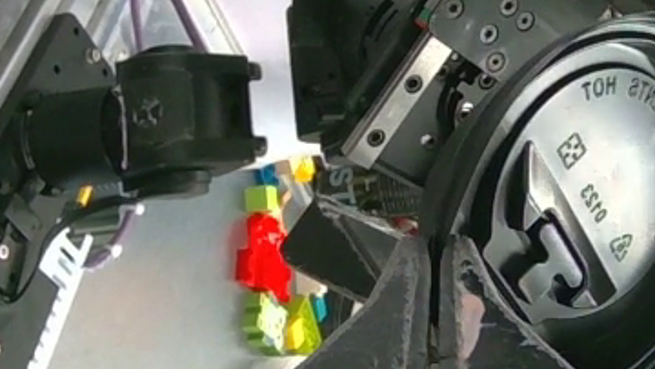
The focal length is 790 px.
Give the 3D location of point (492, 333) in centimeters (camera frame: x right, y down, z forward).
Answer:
(2.0, 1.8, 9.3)

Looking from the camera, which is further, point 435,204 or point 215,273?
point 215,273

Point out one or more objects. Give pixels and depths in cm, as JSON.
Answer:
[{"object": "lid", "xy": [608, 191], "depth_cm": 16.7}]

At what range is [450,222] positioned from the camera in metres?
0.142

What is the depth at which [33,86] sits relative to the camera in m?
0.536

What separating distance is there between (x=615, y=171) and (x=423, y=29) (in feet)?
0.295

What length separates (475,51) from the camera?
0.232 metres

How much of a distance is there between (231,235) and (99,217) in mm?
222

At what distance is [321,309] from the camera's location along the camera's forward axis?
931 millimetres

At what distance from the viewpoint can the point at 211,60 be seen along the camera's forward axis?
479 millimetres

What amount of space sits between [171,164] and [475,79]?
26.0 centimetres

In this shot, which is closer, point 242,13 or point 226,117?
point 226,117

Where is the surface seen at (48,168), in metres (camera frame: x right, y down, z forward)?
(-0.169, -0.011, 0.516)

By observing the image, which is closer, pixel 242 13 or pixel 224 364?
pixel 224 364

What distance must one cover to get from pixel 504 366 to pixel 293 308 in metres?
0.813

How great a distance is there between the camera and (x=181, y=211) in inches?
28.17

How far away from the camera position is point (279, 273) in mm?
839

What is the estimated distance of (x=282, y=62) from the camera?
2.867 feet
